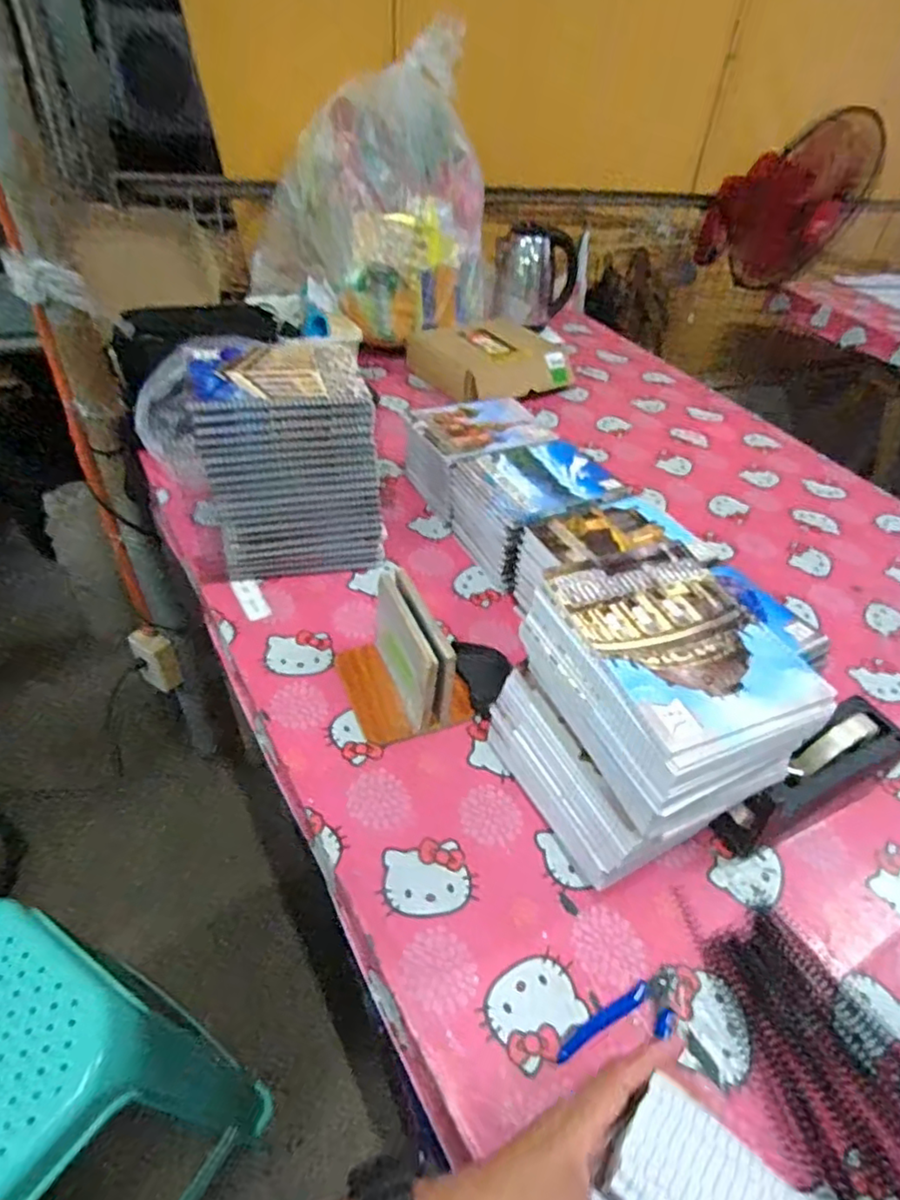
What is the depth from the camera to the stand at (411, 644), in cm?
68.2
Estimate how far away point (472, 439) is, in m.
0.92
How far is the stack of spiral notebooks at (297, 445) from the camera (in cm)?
80.3
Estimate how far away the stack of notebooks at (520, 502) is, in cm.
89.7
